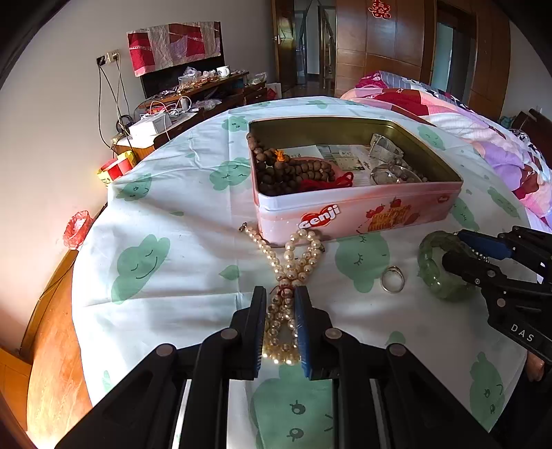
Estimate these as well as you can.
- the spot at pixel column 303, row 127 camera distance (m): 0.234
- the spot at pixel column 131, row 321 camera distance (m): 0.109
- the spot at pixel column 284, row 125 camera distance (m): 0.228
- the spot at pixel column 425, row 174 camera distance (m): 0.198
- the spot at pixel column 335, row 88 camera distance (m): 2.423
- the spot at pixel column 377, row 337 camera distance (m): 0.107
